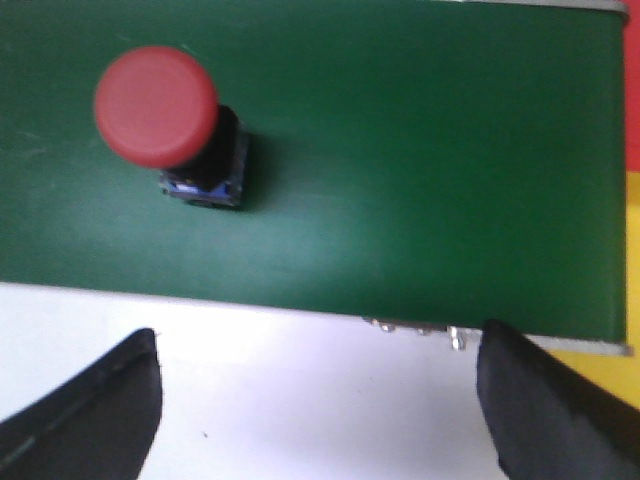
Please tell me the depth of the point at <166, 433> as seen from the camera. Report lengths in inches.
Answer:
10.8 in
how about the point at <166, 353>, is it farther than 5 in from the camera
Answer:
yep
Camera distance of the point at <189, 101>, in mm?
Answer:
149 mm
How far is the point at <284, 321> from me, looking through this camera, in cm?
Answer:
28.2 cm
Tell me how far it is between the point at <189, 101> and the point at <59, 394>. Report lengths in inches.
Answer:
3.7 in
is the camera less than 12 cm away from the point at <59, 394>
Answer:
yep
